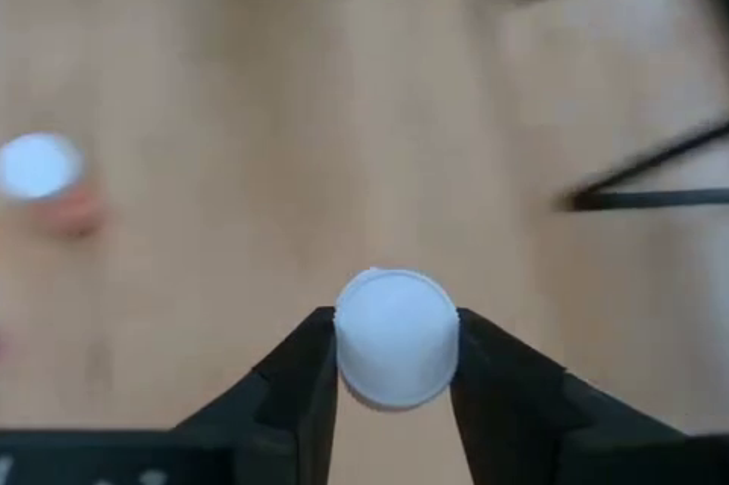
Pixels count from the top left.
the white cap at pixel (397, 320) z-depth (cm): 9
